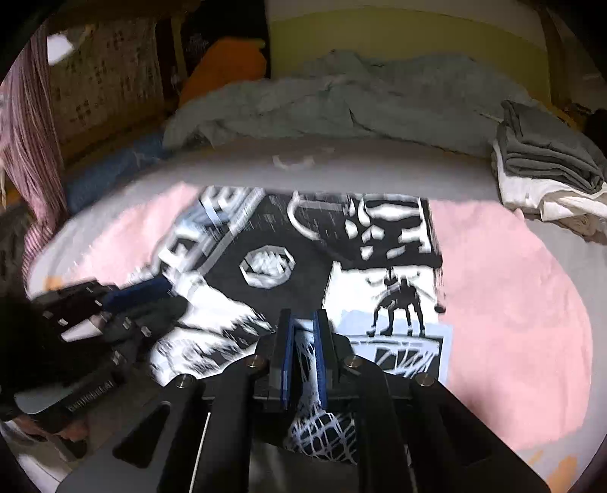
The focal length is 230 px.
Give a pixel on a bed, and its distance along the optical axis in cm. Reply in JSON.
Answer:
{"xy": [379, 167], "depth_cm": 32.6}

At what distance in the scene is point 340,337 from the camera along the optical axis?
10.0 centimetres

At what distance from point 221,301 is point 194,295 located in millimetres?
25

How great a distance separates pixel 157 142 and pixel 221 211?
2.243 feet

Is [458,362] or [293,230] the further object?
[293,230]

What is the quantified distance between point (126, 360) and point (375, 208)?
0.731 feet

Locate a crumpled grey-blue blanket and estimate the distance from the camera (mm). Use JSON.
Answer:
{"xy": [323, 106], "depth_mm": 511}

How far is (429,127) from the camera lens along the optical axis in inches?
14.88

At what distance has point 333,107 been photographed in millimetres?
496

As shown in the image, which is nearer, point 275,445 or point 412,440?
point 412,440

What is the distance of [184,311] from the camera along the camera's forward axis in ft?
0.481

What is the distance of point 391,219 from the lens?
0.188m

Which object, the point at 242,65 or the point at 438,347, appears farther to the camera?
the point at 242,65

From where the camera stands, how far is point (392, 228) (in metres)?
0.180

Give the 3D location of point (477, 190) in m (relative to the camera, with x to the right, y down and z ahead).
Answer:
(0.240, -0.089, 0.245)

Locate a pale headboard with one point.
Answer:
[398,34]

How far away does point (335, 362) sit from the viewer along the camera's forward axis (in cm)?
8.1

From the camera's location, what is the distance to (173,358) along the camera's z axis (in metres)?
0.119

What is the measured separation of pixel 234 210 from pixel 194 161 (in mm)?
388

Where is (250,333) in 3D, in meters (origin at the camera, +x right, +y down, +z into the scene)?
(-0.031, 0.046, 0.131)
